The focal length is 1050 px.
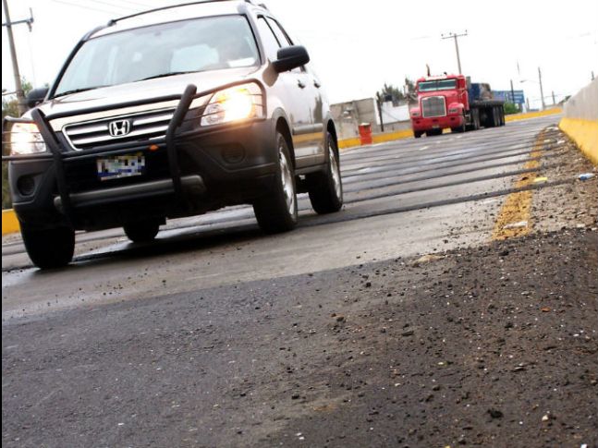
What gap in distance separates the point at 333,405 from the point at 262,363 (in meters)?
0.82

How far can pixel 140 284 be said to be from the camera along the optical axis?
690 centimetres

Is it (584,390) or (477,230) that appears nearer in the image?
(584,390)

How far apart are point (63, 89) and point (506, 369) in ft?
22.1

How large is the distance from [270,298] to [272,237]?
3.41 metres

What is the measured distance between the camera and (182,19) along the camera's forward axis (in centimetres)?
938

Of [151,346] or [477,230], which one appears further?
[477,230]

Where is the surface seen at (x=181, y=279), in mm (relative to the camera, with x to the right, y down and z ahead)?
(-760, 359, 6810)

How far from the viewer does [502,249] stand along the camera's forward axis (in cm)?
571

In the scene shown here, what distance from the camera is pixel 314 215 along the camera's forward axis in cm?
1081

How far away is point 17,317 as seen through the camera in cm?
613

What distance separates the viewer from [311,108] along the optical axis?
10242 mm

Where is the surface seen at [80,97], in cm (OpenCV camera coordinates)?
(-180, -104, 867)

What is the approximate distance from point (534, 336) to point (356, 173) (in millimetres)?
15711

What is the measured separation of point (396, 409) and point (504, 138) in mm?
25013

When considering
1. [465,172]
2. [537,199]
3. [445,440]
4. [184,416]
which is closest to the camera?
[445,440]

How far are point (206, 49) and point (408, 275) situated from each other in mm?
4278

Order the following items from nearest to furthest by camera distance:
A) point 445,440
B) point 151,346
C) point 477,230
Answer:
point 445,440
point 151,346
point 477,230

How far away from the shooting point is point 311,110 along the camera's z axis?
10.3 metres

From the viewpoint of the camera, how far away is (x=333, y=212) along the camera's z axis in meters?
10.8

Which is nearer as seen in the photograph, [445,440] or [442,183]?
[445,440]

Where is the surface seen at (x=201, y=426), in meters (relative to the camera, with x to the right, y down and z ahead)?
(-0.29, 0.60, 3.10)

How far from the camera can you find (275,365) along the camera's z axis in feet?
12.6
